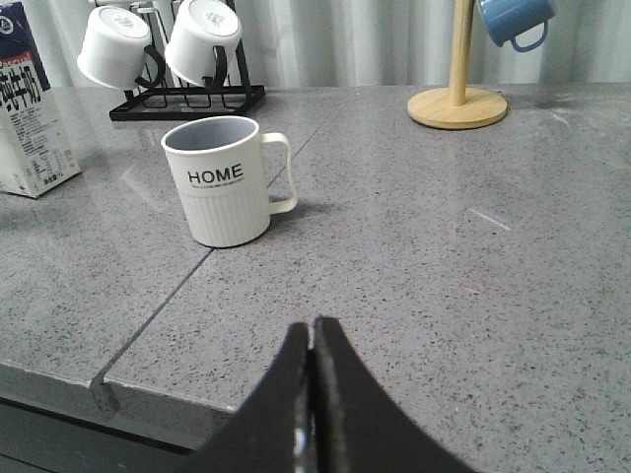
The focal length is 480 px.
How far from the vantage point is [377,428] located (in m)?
0.071

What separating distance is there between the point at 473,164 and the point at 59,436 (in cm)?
45.1

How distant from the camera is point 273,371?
0.291 feet

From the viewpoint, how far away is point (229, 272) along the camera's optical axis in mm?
404

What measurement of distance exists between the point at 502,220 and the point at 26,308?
15.89 inches

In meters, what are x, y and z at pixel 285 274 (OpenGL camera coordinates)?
(-0.022, -0.040, -0.394)

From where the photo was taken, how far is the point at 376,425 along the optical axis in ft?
0.235

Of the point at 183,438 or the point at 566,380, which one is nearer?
the point at 566,380

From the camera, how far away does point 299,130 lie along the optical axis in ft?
2.192

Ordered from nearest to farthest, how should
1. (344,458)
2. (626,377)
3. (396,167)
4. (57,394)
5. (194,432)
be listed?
(344,458), (626,377), (194,432), (57,394), (396,167)

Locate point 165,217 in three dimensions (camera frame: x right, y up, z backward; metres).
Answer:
(-0.150, 0.008, -0.497)

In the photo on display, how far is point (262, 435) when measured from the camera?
0.225 ft

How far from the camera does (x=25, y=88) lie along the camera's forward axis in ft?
1.740

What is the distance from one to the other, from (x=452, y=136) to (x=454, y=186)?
0.129m

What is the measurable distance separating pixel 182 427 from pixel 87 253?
0.703 feet

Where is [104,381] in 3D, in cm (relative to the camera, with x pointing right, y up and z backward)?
(-13.7, -10.3, -32.1)

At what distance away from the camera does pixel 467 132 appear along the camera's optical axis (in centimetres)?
59.6

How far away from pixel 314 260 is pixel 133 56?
0.479 meters

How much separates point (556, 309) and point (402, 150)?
0.956 feet

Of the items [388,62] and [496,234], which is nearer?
[496,234]

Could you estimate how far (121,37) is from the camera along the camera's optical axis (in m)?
0.674

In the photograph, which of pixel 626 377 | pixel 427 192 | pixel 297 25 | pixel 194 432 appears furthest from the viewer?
pixel 297 25

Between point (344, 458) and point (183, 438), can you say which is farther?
point (183, 438)
